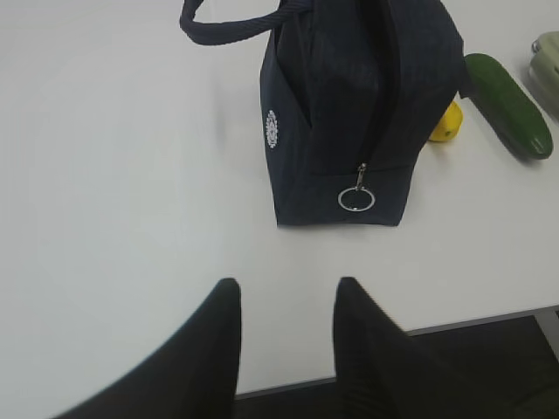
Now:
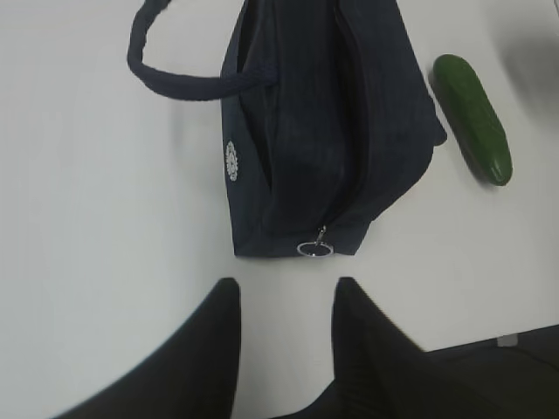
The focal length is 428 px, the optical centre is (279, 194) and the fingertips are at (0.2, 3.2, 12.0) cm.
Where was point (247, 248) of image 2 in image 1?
[288, 205]
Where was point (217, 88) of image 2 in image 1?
[256, 26]
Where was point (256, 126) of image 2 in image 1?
[293, 74]
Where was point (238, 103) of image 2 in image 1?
[276, 62]
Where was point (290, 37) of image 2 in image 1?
out of view
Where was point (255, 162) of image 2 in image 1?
[293, 108]
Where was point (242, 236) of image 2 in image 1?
[283, 196]
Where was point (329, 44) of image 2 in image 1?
out of view
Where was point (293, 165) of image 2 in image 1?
[330, 80]
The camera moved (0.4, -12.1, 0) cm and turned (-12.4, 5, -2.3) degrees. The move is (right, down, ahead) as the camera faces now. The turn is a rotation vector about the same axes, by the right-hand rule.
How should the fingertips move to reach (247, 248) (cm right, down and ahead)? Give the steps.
In image 1: (288, 205)
Lens distortion: small
Corrected for the turn = (288, 205) rotated by (12.4, -5, 2.3) degrees = (252, 111)
Shift in y = 111 - 248 = -137 px
Pixels from centre = 111 - 194 = -83 px
Depth = (focal length · move down - pixels from centre · move ahead) / shift = (428 · (-12.1) - (-83) · 0) / (-137) = (-5178.8 - 0) / (-137) = -5178.8 / (-137) = 37.8 cm
Right of the camera = (x - centre x) · depth / focal length = (247 - 279) · 37.8 / 428 = -2.8 cm
Down from the camera = (y - centre y) · depth / focal length = (248 - 194) · 37.8 / 428 = 4.8 cm
Offset = (right, down, depth) - fingertips = (-2.8, 4.8, 37.8) - (0.2, 3.2, 12.0) = (-3.0, 1.6, 25.8) cm
Would closing now pinch that exact spot? no
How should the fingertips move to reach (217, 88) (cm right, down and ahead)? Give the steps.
In image 1: (256, 26)
Lens distortion: small
Corrected for the turn = (256, 26) rotated by (12.4, -5, 2.3) degrees = (223, -97)
Shift in y = -97 - 88 = -185 px
Pixels from centre = -97 - 194 = -291 px
Depth = (focal length · move down - pixels from centre · move ahead) / shift = (428 · (-12.1) - (-291) · 0) / (-185) = (-5178.8 - 0) / (-185) = -5178.8 / (-185) = 28.0 cm
Right of the camera = (x - centre x) · depth / focal length = (217 - 279) · 28.0 / 428 = -4.1 cm
Down from the camera = (y - centre y) · depth / focal length = (88 - 194) · 28.0 / 428 = -6.9 cm
Offset = (right, down, depth) - fingertips = (-4.1, -6.9, 28.0) - (0.2, 3.2, 12.0) = (-4.3, -10.1, 16.0) cm
Would closing now pinch that exact spot? no
